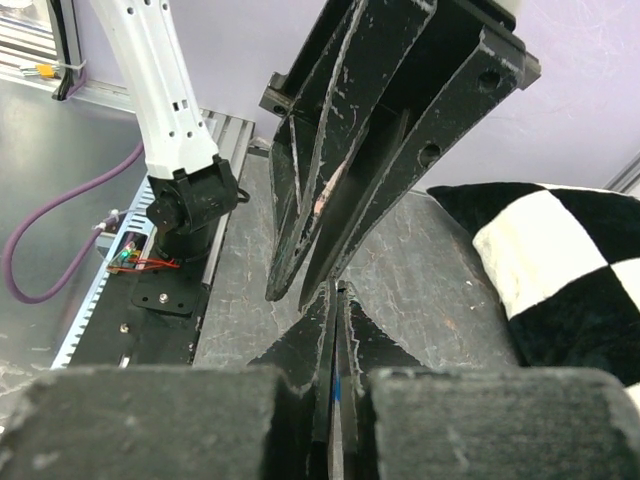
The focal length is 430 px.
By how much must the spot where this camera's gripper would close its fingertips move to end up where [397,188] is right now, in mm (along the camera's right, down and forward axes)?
(24, -37, 15)

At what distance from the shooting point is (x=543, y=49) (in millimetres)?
652

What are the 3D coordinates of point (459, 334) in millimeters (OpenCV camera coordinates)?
(199, 134, 601)

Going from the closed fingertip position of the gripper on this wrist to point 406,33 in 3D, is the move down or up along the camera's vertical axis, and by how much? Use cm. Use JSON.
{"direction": "up", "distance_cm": 8.2}

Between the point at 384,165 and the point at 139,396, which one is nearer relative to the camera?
the point at 139,396

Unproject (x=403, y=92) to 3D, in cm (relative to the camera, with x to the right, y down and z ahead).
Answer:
(3.2, -5.6, 16.3)

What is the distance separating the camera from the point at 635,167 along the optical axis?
78.6cm

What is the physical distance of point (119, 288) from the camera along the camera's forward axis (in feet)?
1.682

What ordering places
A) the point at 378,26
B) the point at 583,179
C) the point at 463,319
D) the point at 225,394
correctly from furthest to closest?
the point at 583,179 > the point at 463,319 > the point at 378,26 > the point at 225,394

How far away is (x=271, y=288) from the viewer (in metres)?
0.173

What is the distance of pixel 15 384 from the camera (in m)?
0.422

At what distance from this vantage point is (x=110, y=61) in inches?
27.84

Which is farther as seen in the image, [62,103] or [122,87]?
[122,87]

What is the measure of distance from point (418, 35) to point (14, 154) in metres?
0.643

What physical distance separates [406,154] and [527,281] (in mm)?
496

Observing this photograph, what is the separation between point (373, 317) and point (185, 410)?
22.25 inches

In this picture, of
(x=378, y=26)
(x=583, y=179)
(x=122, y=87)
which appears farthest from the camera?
(x=583, y=179)

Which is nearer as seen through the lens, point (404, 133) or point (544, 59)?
point (404, 133)

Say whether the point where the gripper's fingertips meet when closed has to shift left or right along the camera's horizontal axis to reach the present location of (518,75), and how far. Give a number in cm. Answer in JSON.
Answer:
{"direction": "right", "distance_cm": 6.0}

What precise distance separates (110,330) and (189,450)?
0.504m

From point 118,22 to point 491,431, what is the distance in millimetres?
444

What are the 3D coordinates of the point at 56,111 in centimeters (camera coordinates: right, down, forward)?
(-39.7, -19.4, 67.1)

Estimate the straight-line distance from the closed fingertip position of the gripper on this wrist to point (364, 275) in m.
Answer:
0.482

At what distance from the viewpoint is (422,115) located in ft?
0.503

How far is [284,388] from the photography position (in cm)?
3.9

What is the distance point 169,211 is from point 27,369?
0.670ft

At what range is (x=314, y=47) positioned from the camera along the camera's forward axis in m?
0.181
